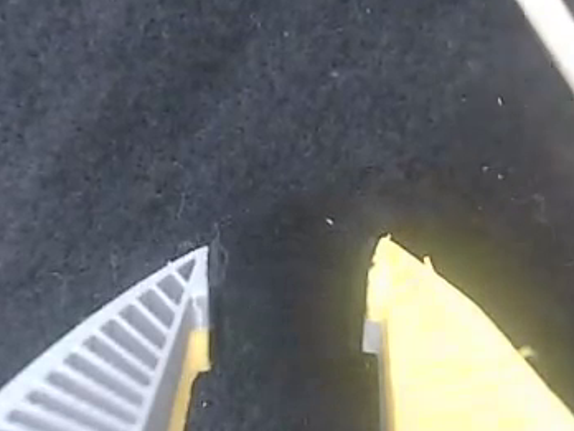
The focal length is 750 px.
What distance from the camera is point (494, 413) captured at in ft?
0.300

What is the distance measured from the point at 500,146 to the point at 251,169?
4.8 centimetres

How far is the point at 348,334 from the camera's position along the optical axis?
0.148m

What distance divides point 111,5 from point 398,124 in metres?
0.057

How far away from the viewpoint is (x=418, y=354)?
0.102m

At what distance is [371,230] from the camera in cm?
14.5

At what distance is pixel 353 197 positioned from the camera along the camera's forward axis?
0.144 meters

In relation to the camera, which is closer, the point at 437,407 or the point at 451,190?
the point at 437,407

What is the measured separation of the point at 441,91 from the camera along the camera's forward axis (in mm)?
141

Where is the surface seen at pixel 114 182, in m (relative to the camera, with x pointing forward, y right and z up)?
(0.140, -0.032, 0.006)

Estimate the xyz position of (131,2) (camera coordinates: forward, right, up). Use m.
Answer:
(0.135, -0.028, 0.039)

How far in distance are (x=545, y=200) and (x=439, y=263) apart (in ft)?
0.079

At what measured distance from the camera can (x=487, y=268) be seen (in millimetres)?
147

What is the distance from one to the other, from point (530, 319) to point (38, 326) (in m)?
0.095

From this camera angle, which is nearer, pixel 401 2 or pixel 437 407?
pixel 437 407

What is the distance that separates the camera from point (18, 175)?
0.455ft

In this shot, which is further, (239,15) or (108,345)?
(239,15)

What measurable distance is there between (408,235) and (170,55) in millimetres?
57

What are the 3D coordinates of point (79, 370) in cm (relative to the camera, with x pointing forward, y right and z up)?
(9.8, -2.6, -2.0)

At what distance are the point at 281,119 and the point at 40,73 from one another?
1.76 inches

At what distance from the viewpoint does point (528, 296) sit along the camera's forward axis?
149mm
